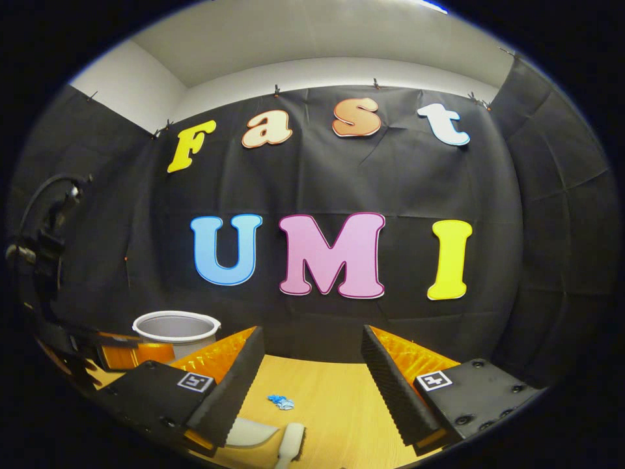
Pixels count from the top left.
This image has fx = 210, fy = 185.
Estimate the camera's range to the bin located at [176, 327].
0.467 m from the camera.
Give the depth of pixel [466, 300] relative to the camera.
Depth: 0.542 m.
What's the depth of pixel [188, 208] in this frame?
Around 0.788 m.
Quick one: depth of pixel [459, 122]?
The camera is 0.612 m from pixel [459, 122].
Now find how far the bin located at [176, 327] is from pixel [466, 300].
Roughly 0.946 m.
